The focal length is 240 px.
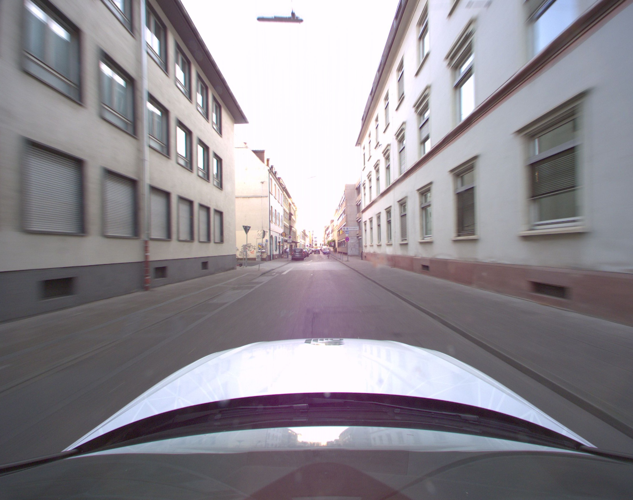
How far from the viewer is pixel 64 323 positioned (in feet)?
16.3

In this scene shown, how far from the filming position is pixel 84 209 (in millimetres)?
6427

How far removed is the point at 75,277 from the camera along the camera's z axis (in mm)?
6162

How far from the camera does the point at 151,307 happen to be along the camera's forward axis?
21.8 ft

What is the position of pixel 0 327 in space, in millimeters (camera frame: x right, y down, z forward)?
(-6187, 1504, 4577)

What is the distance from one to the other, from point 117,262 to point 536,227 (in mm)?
11825

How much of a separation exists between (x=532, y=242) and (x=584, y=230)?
1183 millimetres

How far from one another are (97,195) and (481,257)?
1175 centimetres

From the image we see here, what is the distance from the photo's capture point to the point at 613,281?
416cm

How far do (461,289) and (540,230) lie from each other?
108 inches

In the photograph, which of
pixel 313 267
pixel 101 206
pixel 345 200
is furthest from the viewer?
pixel 345 200

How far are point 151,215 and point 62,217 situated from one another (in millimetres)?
3266

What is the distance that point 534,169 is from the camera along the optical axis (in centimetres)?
590

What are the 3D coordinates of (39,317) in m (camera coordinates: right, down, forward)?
(-6.20, 1.50, 5.22)

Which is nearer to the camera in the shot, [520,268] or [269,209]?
[520,268]

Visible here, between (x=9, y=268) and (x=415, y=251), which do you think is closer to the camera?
(x=9, y=268)

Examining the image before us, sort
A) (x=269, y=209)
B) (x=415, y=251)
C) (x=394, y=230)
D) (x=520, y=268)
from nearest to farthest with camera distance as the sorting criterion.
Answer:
(x=520, y=268) → (x=415, y=251) → (x=394, y=230) → (x=269, y=209)

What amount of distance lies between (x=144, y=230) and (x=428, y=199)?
12590 mm

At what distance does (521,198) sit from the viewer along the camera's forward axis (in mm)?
6094

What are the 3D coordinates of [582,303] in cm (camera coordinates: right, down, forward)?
(518, 106, 468)

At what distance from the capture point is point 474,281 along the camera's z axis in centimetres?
793

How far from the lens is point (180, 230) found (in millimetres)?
11106
